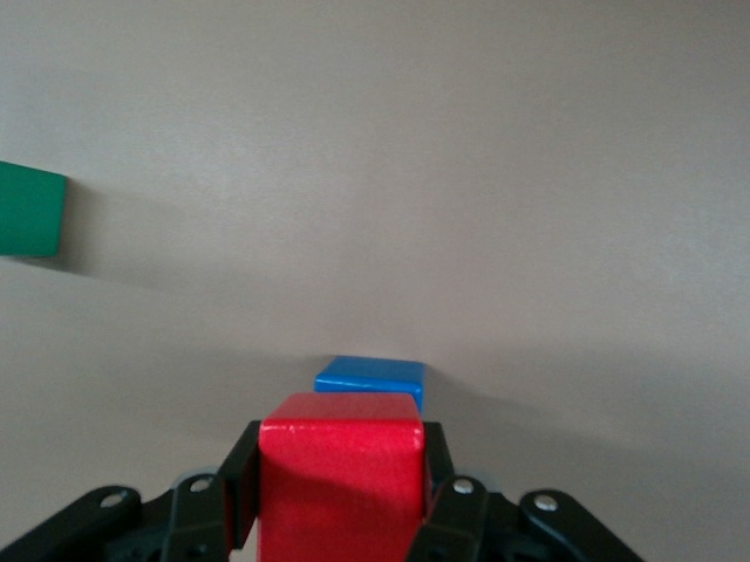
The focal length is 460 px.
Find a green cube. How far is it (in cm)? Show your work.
Position in the image: (32, 193)
Edge pixels: (32, 169), (32, 255)
Size in pixels = 255 − 169 = 86 px
Physical size ≈ 4.9 cm
Distance from the camera = focal length × physical size / size in pixels = 460 × 4.9 / 86 = 26.2 cm
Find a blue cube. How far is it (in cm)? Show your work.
Position in the image: (347, 374)
Edge pixels: (324, 368), (422, 387)
Size in pixels = √((422 − 324)² + (387 − 368)²) = 100 px
Physical size ≈ 4.9 cm
Distance from the camera = focal length × physical size / size in pixels = 460 × 4.9 / 100 = 22.5 cm
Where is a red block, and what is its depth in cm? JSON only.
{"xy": [342, 453], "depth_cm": 13.9}
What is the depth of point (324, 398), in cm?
16.9
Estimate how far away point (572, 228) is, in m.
0.239
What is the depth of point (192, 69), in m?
0.260
